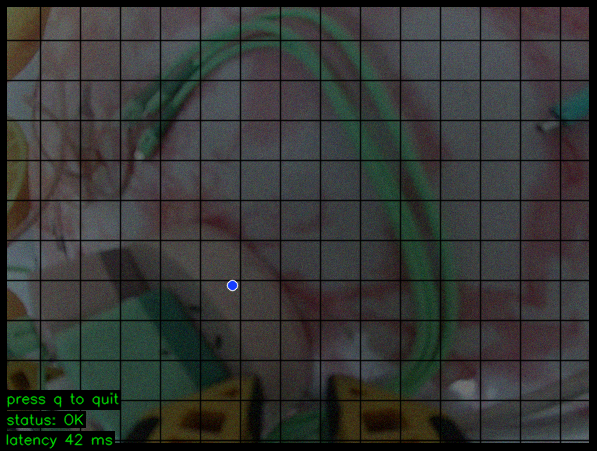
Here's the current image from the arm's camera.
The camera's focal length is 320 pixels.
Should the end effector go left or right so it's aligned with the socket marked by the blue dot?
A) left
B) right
A) left
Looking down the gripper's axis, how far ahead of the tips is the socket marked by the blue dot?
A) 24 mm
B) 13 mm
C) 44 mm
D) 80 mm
A) 24 mm
